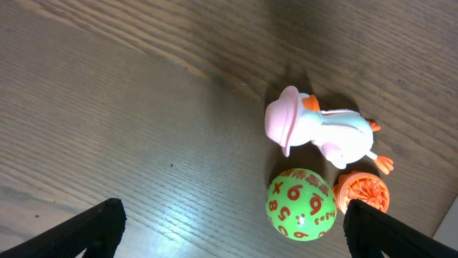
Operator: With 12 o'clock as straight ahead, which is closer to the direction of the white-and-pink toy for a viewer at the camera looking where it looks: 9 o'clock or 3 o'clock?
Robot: 3 o'clock
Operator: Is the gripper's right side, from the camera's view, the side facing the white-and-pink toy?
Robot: yes
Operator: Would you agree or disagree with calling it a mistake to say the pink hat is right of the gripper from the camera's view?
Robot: disagree
